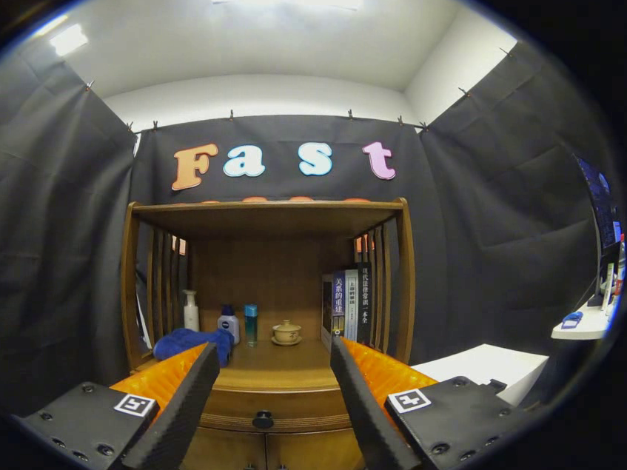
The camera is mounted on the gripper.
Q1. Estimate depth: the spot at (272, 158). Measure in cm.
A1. Roughly 134.0 cm.

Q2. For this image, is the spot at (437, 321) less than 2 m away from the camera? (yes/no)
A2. Yes.

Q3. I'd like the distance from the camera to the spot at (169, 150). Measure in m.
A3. Roughly 1.309 m.

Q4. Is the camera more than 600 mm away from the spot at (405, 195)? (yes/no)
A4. Yes.

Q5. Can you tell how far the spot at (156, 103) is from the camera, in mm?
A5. Roughly 1966 mm.

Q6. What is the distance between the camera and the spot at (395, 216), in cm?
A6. Roughly 49.5 cm.

